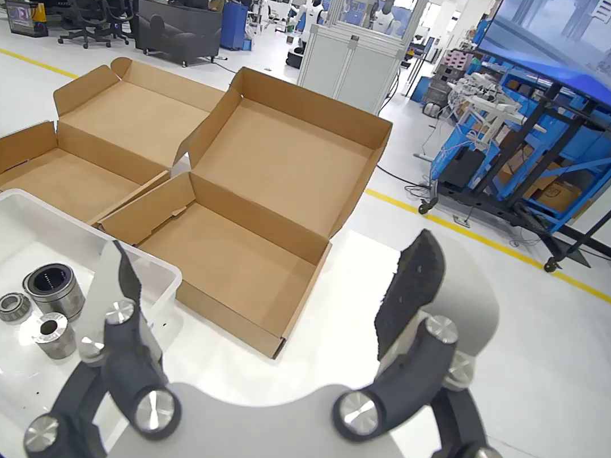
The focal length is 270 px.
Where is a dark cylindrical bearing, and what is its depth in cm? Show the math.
Pixel: (52, 286)
Edge pixels: (37, 306), (74, 278)
Apparent size = √((74 − 37)² + (306 − 278)²) = 46 px
Actual size ≈ 5.4 cm
Depth = focal length × actual size ÷ apparent size = 270 × 5.4 ÷ 46 = 31.7 cm
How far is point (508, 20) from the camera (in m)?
1.455
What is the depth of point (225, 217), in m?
0.550
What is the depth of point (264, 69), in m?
3.678
